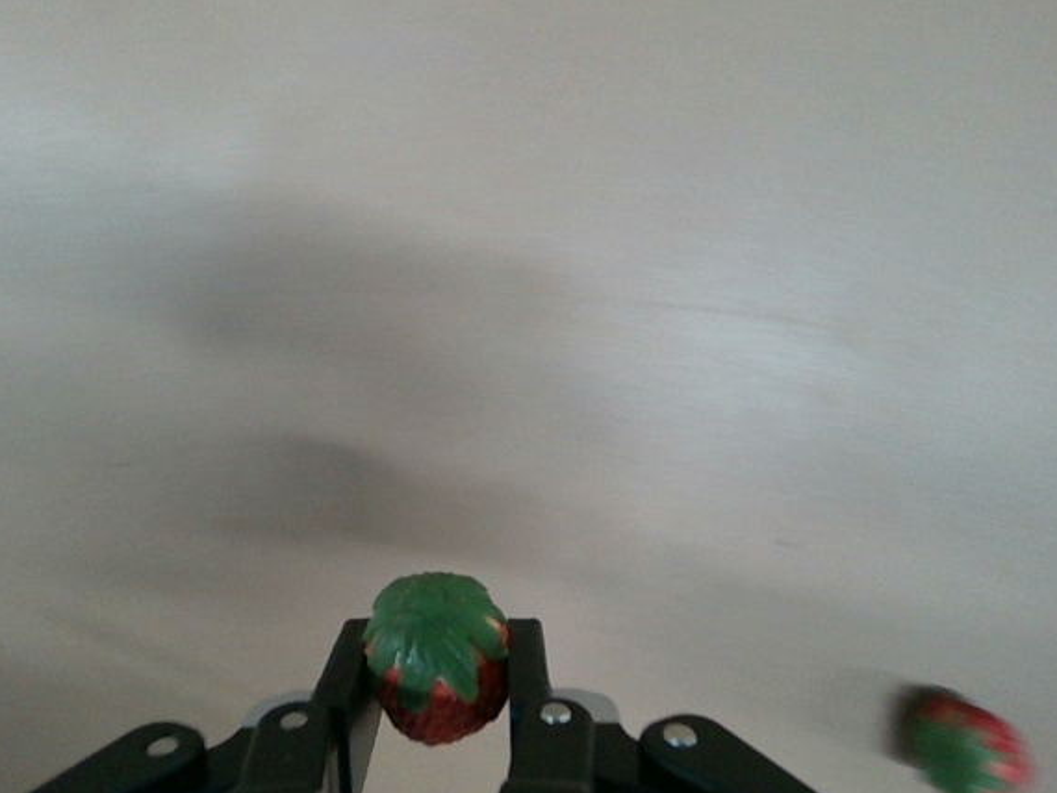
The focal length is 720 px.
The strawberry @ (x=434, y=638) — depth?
13.2 centimetres
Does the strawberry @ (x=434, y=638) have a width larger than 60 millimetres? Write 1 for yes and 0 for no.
0
